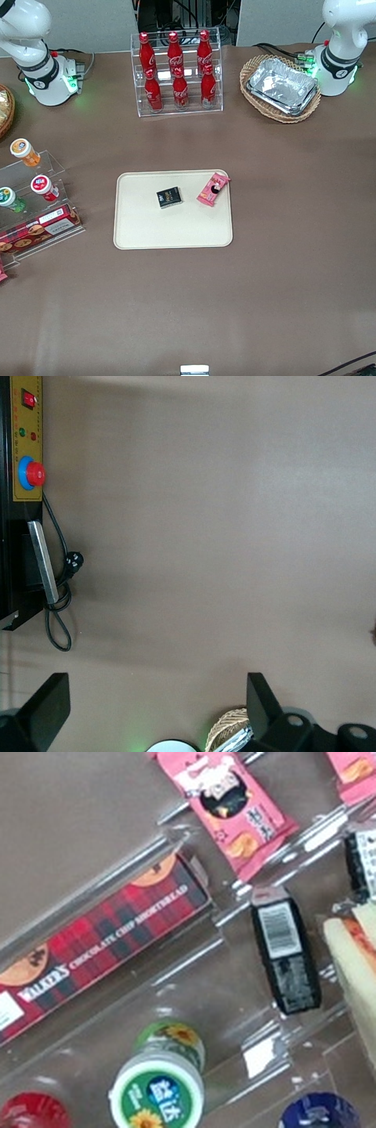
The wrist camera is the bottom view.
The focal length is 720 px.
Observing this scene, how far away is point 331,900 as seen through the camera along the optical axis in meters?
0.562

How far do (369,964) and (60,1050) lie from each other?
0.297m

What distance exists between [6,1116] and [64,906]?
171 mm

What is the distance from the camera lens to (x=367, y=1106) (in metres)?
0.605

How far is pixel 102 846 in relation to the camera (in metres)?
0.579

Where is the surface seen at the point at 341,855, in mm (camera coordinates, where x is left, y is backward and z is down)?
(-120, -555, -66)

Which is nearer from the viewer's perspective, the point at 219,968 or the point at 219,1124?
the point at 219,968

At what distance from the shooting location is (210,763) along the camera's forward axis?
0.495 m

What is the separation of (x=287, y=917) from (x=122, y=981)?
0.622ft

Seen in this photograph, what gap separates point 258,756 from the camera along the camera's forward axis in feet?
1.812

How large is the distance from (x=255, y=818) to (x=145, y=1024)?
0.630ft

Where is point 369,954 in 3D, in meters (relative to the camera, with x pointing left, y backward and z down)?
(-0.101, -0.395, 0.008)

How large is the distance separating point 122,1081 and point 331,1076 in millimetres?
230

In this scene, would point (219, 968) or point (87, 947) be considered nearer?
point (87, 947)

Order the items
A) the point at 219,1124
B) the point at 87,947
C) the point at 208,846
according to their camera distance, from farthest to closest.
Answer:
the point at 219,1124 > the point at 208,846 > the point at 87,947

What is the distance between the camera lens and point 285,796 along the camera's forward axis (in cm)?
55.6

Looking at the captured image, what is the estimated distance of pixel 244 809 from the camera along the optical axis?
1.637 ft

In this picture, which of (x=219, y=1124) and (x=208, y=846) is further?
(x=219, y=1124)

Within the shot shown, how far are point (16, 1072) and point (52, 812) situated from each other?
8.41 inches

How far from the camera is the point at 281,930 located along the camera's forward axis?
1.424 feet

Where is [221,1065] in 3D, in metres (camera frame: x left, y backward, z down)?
(-0.028, -0.592, 0.101)

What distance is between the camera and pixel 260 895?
0.451m

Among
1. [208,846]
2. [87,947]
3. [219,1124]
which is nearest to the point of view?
[87,947]
